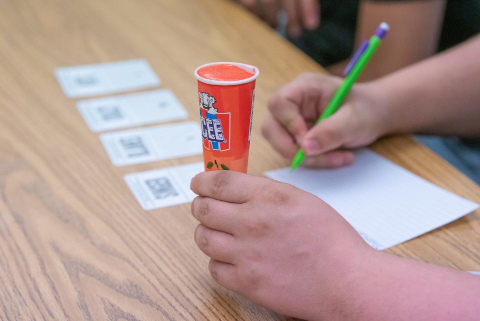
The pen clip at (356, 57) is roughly 0.5 cm across.
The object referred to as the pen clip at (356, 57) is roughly 3.6 cm long.
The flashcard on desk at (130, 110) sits 75.7 cm from the camera.
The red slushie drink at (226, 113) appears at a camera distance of 49.2 cm.
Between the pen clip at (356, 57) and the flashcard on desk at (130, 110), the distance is 23.6 cm.
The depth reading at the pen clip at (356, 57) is 64.6 cm.
